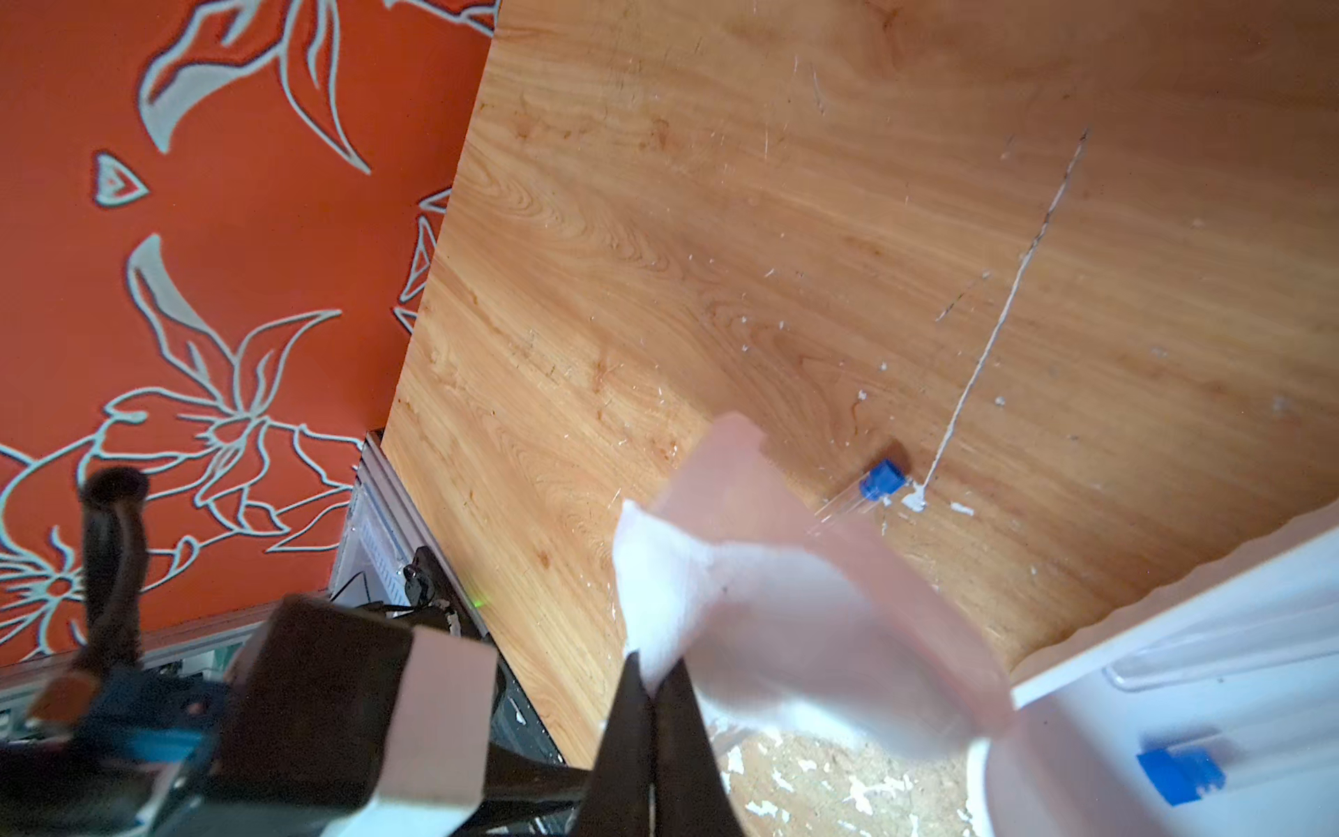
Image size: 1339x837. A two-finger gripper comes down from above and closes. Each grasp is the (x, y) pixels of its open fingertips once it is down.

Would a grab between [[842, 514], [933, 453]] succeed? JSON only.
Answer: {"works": true}

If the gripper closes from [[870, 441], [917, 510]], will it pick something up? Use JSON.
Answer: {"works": true}

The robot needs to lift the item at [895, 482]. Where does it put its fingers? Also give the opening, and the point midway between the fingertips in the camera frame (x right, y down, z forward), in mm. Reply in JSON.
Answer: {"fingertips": [[863, 449], [903, 513]], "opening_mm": 37, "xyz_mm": [125, 37, 256]}

